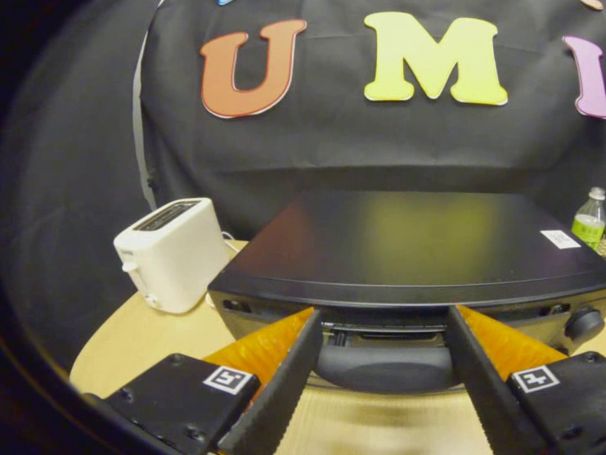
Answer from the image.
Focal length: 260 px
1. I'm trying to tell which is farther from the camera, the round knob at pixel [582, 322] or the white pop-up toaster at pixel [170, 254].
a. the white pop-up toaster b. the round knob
a
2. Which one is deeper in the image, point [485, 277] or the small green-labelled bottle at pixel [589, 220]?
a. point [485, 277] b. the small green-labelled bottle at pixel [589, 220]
b
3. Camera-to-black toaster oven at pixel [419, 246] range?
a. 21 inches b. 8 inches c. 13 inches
b
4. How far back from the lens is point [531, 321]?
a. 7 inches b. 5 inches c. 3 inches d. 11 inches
b
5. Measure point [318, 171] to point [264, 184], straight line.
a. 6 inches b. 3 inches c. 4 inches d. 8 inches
a
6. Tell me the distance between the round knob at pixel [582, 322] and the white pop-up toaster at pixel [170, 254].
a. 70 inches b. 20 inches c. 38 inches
b
